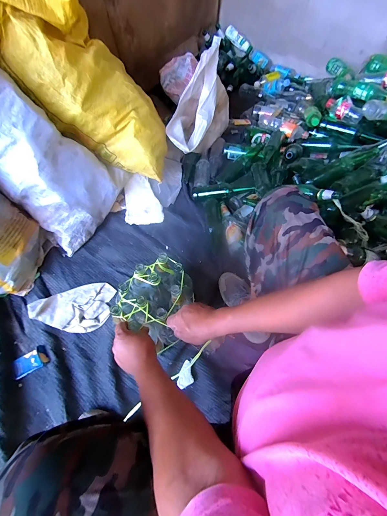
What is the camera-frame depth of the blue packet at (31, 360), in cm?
79.9
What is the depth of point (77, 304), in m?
0.85
